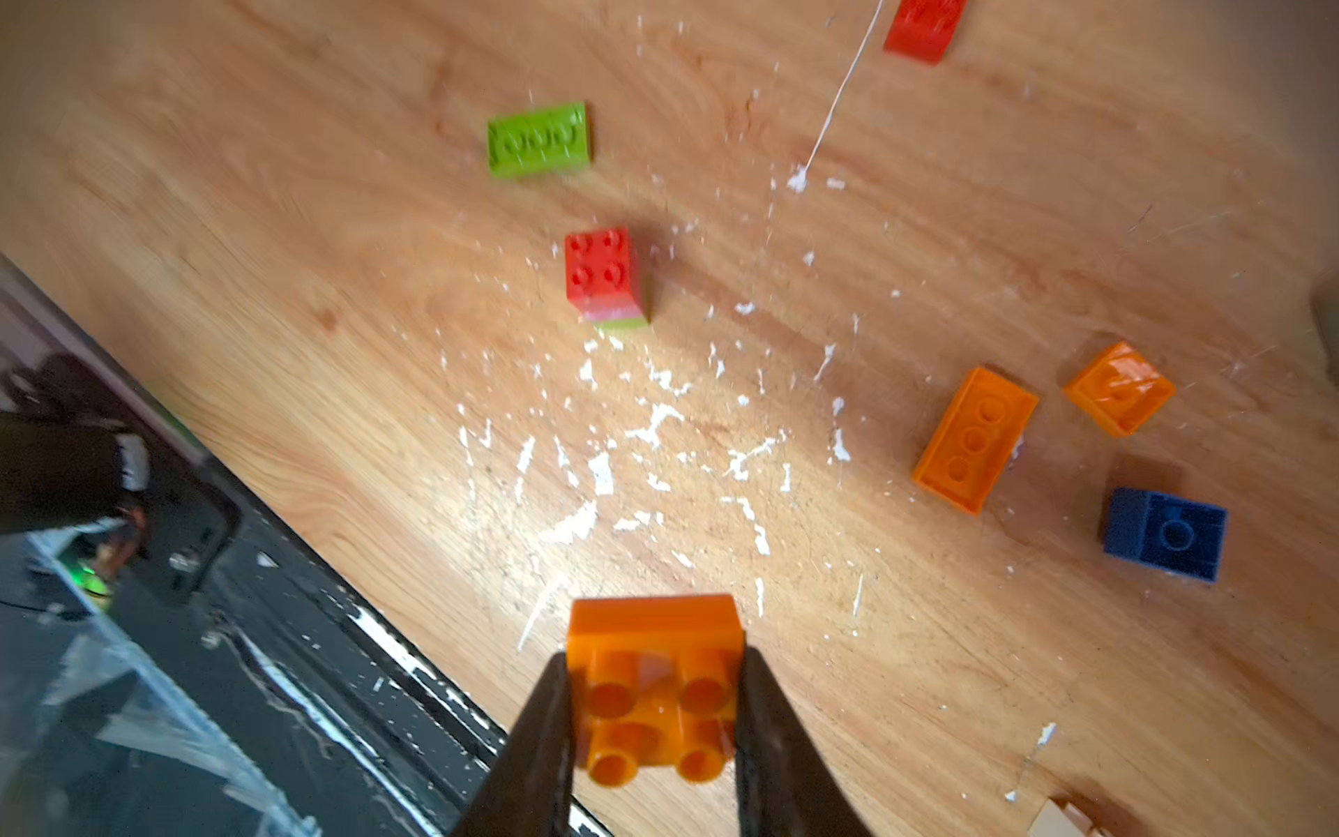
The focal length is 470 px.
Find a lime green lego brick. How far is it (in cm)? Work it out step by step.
Position in the image: (541, 141)
Edge pixels: (488, 147), (588, 133)
Span in pixels = sqrt((588 - 488)**2 + (147 - 133)**2) = 101 px
Physical span ~ 6.6 cm
Depth = focal length * physical span / span in pixels = 470 * 6.6 / 101 = 30.7 cm
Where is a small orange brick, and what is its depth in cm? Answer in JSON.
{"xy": [1118, 390], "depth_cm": 23.2}
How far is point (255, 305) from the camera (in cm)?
32.5
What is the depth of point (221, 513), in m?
0.308
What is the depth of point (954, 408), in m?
0.240
